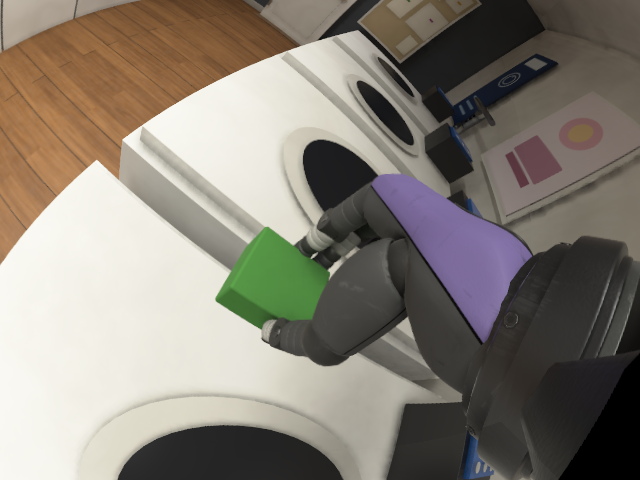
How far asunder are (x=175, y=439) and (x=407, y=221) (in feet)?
1.463

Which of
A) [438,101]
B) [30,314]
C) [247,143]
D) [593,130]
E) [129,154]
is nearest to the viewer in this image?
[30,314]

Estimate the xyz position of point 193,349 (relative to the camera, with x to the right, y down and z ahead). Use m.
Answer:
(-0.212, 0.183, 0.389)

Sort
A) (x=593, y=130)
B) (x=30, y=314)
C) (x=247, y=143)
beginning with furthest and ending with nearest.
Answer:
(x=593, y=130), (x=247, y=143), (x=30, y=314)

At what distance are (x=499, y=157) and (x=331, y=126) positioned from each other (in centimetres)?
136.6

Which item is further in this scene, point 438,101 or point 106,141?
point 438,101

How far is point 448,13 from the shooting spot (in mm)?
2233

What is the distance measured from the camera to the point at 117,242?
1.196ft

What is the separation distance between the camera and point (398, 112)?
4.947 feet

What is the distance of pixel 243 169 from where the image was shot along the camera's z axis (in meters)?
0.598

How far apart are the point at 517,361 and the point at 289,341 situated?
0.323 ft

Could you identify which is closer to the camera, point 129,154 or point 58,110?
point 129,154

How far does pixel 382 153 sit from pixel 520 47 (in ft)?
11.235

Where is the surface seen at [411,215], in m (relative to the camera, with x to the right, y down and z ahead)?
(0.031, -0.008, 0.086)

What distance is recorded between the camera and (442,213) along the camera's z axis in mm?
77

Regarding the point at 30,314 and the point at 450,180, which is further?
the point at 450,180

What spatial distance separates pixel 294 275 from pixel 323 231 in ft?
0.110

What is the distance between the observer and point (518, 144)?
56.07 inches

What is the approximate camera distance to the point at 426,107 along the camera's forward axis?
7.390 feet

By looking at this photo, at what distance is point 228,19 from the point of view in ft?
7.747

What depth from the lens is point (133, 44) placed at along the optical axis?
142.2 centimetres

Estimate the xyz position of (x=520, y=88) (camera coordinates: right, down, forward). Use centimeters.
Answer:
(195.8, -148.0, 180.8)

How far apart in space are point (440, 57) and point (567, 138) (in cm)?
263.9
